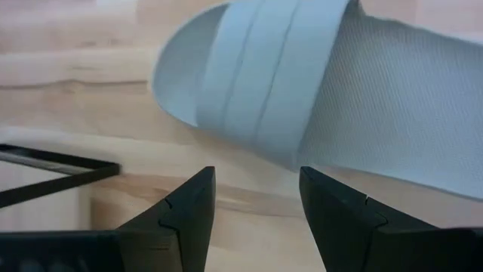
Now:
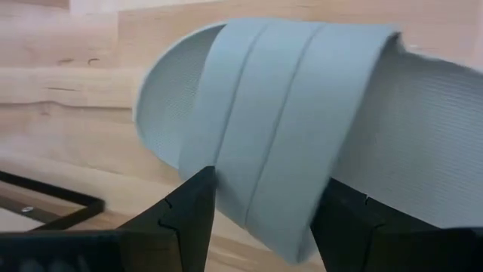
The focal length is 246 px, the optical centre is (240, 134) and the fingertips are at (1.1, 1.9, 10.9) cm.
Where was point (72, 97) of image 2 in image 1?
[93, 75]
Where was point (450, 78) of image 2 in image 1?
[400, 34]
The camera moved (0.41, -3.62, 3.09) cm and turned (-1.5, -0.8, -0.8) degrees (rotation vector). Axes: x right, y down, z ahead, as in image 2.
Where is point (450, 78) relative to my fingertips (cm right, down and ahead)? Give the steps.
Same point in image 1: (400, 34)
Lens distortion: small
With the camera's turn undone = (400, 34) rotated by (1.5, 0.8, 0.8) degrees = (408, 28)
Parallax in y = 28 − 78 = -50 px
Pixels from centre = 28 − 134 = -106 px
Depth = (focal length × move down − pixels from centre × move ahead) ÷ parallax = (246 × (-3.62) − (-106) × 3.09) ÷ (-50) = (-890.52 − (-327.54)) ÷ (-50) = -562.98 ÷ (-50) = 11.3 cm
Right of the camera ≈ 9.8 cm
Down from the camera ≈ -2.6 cm
From the fingertips = (right, down, depth) − fingertips = (9.8, -2.6, 11.3) − (1.1, 1.9, 10.9) = (8.7, -4.5, 0.4) cm
Would the fingertips close on that exact spot? no
